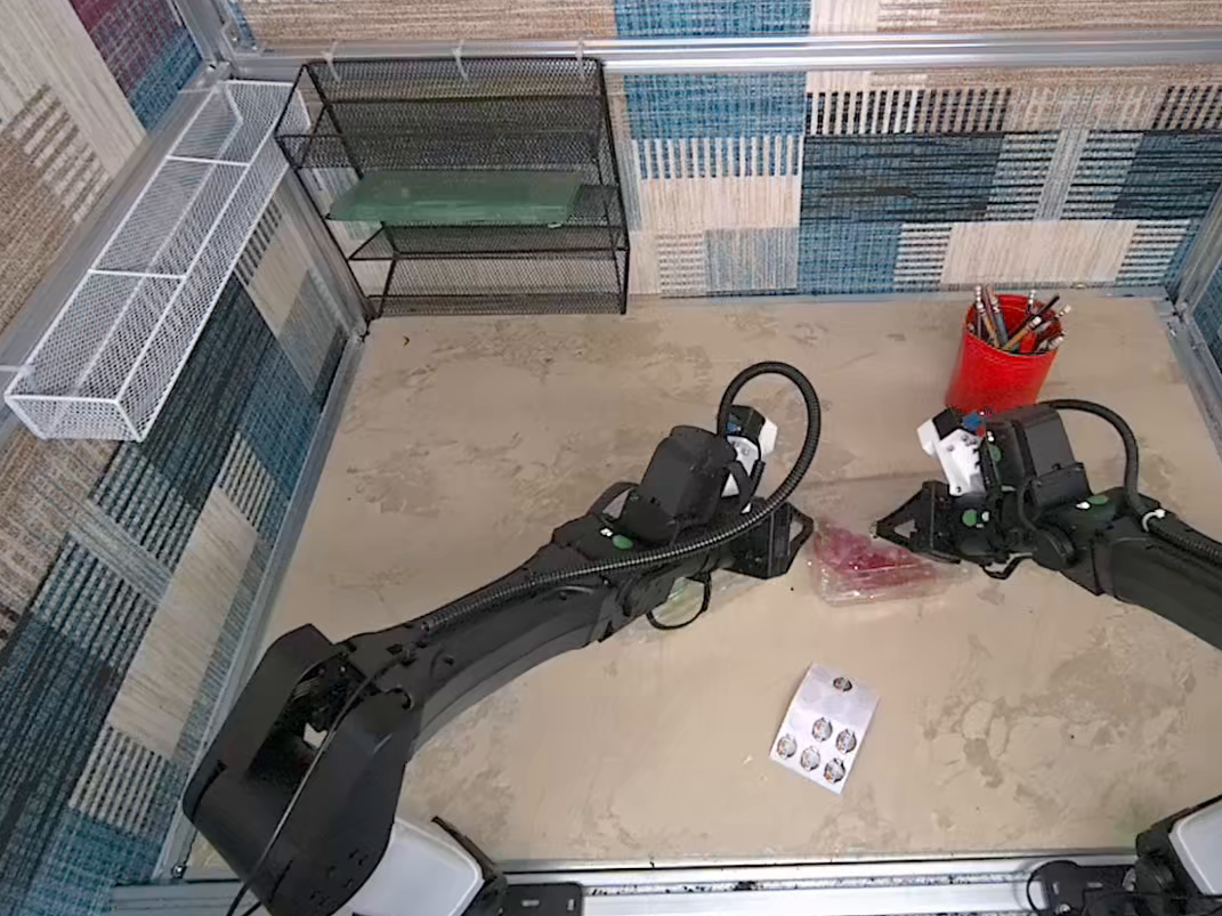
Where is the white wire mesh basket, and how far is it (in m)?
(96, 381), 0.704 m
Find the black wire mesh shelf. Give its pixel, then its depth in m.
(479, 189), 1.008 m
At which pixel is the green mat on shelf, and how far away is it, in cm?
(388, 197), 99.3 cm
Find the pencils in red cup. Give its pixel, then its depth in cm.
(1041, 330), 98.5 cm
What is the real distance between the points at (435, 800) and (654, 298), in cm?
70.1
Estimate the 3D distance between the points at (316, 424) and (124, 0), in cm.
54.5
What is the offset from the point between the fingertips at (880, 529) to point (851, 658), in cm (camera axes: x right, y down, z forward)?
-2.7, 13.7, 1.6
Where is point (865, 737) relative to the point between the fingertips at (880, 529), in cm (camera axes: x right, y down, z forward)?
-2.2, 19.2, -5.0
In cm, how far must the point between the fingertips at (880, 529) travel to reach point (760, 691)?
20.5
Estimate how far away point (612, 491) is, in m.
0.684
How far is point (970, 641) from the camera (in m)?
0.918
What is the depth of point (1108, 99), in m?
1.042
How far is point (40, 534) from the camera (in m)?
0.705
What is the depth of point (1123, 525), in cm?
63.7
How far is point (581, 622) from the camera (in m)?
0.575
